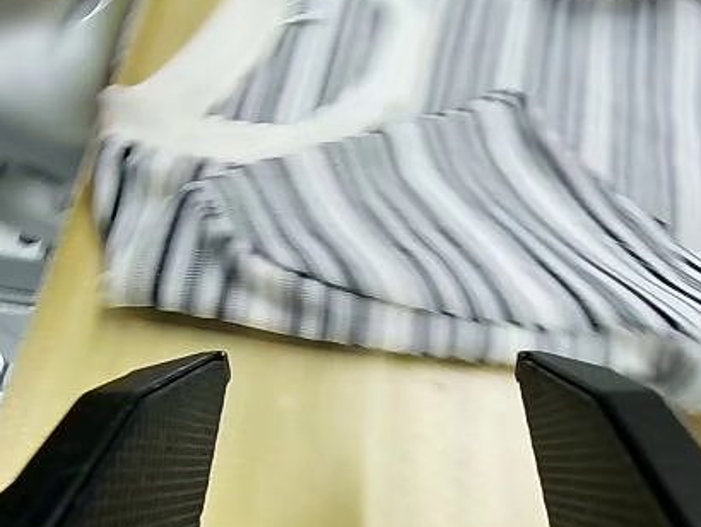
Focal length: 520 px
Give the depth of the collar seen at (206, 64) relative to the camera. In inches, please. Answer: About 8.4 inches
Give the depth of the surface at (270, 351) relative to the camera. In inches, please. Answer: About 6.0 inches
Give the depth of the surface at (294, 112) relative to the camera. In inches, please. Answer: About 7.9 inches
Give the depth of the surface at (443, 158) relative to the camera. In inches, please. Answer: About 7.5 inches
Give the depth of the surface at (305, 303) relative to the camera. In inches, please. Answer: About 6.1 inches
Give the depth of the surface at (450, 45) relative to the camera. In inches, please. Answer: About 8.9 inches
